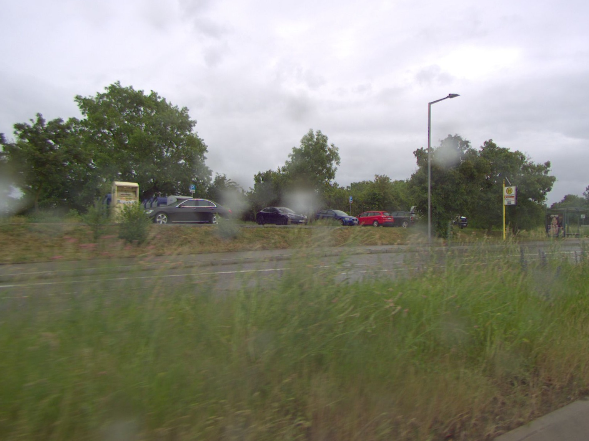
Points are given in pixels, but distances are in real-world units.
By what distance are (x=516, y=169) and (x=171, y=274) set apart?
31078 millimetres

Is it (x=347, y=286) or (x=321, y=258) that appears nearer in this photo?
(x=321, y=258)

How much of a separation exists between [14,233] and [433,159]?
2246 cm

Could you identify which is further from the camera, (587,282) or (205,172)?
(205,172)

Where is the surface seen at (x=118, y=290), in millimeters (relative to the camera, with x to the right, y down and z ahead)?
(-6035, 2311, 12860)

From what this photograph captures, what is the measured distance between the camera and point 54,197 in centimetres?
2671

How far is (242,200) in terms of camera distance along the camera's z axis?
35.4 m

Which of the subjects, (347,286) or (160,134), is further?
(160,134)

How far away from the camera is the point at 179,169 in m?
27.5

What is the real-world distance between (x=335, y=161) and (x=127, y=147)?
15309 millimetres

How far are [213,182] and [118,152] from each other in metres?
8.51

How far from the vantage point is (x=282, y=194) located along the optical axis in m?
34.3

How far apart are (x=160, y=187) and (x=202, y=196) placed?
356cm

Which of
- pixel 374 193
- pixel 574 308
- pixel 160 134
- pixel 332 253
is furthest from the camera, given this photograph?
pixel 374 193

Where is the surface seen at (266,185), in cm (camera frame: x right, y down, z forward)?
(-252, -296, 3366)

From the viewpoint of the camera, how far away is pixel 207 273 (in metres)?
3.71

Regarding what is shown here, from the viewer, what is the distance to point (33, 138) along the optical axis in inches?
692

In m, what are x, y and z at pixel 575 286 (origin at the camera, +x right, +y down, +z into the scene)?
(4.14, 0.93, 5.66)

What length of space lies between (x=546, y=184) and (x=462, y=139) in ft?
27.0

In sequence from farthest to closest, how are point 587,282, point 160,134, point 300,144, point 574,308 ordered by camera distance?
point 300,144 → point 160,134 → point 587,282 → point 574,308

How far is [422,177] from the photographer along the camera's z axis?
2451cm

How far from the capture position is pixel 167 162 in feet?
98.6

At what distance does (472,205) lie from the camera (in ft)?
95.8
